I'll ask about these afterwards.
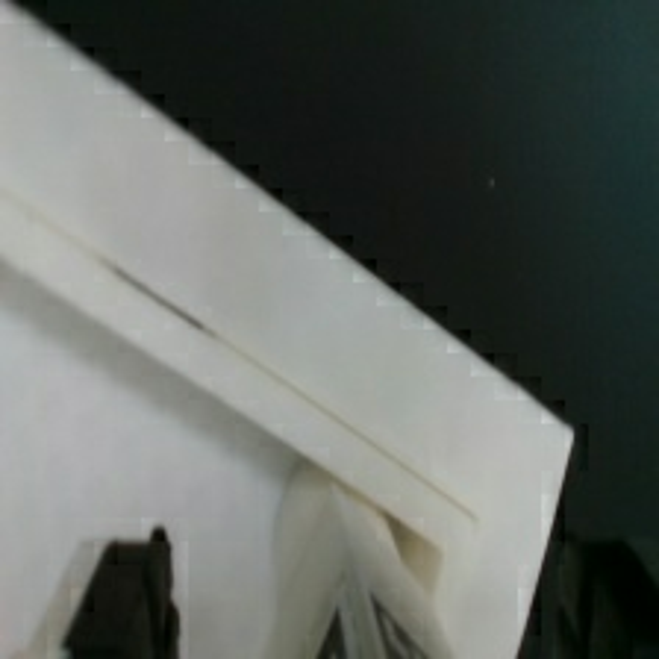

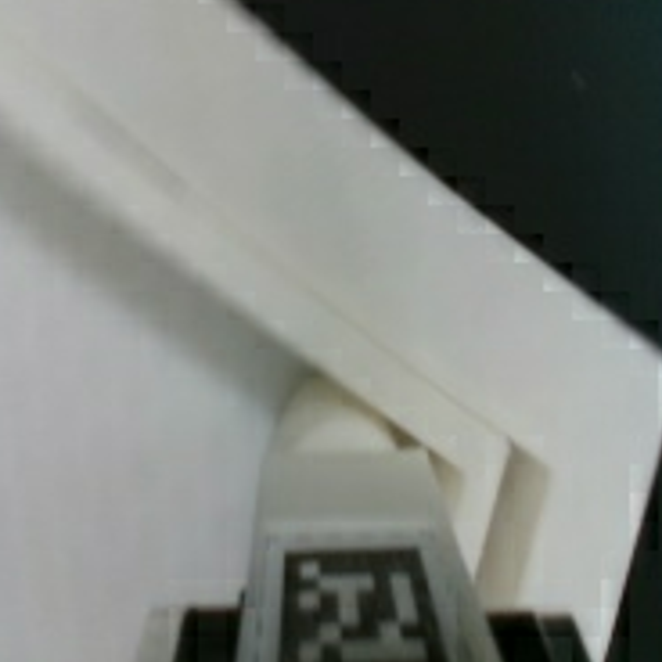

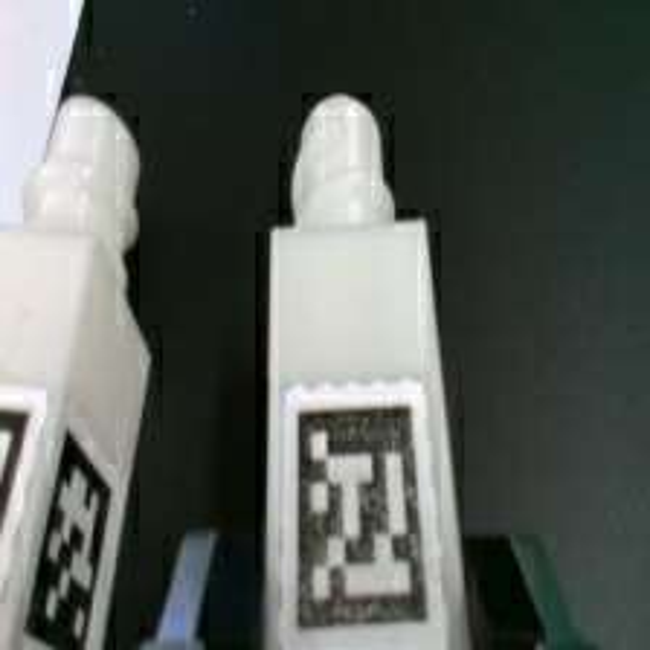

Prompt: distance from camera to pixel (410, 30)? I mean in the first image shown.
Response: 13.0 cm

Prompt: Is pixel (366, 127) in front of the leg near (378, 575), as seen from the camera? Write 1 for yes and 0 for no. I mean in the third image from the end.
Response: 0

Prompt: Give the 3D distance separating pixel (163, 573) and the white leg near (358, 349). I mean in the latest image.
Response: 5.3 cm

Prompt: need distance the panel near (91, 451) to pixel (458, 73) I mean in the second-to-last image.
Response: 10.1 cm

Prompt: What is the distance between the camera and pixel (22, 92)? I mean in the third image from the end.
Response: 9.2 cm

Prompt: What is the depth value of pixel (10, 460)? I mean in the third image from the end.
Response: 12.2 cm

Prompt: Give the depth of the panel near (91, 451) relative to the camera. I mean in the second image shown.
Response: 13.5 cm

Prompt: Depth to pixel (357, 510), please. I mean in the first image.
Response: 10.8 cm

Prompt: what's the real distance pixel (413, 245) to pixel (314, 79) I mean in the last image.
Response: 6.8 cm

